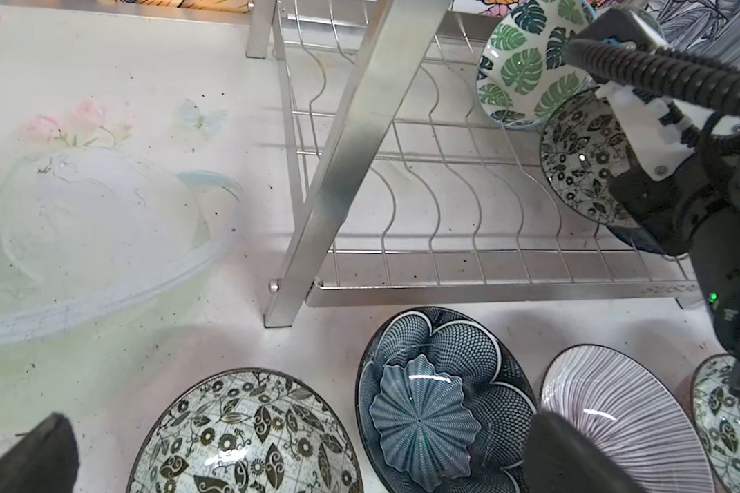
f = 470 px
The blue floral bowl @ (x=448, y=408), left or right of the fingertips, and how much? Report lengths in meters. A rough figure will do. right: 0.10 meters
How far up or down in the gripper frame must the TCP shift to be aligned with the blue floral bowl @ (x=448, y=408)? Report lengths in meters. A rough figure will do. down: 0.18 meters
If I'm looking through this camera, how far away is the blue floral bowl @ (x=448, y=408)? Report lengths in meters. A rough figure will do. approx. 0.32 meters
